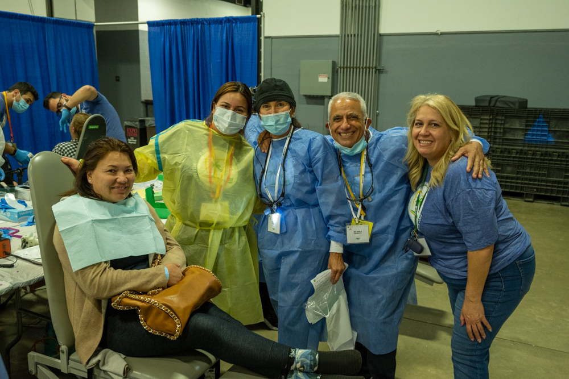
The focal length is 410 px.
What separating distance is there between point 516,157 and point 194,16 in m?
6.39

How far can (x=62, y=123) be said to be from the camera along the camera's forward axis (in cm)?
420

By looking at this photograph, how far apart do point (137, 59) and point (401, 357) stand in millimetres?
6545

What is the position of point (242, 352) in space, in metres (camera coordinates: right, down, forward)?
(-0.15, 0.57, 1.44)

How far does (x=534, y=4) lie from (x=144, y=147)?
509cm

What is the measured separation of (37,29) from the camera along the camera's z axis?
5.58 metres

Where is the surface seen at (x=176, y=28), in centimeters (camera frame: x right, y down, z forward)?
(-142, -212, 544)

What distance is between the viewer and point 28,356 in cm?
152

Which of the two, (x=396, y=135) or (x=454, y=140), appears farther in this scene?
(x=396, y=135)

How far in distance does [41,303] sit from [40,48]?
4.41 m

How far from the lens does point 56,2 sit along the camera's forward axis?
6.32 metres

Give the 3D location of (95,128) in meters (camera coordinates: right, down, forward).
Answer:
(-1.45, -0.47, 3.17)

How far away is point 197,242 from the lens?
1.96 m

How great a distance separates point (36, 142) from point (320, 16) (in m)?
4.27

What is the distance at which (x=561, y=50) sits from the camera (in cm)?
495

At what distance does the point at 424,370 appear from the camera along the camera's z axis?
2.15 m

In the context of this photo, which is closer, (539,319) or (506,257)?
(506,257)

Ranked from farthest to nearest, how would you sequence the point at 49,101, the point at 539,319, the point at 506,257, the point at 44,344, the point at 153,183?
the point at 49,101 → the point at 153,183 → the point at 539,319 → the point at 44,344 → the point at 506,257

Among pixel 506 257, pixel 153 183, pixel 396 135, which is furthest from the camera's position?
pixel 153 183

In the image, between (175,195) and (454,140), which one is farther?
(175,195)

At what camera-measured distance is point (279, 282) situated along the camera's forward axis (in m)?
1.87

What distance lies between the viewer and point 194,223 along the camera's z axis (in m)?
1.96

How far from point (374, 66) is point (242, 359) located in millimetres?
4877
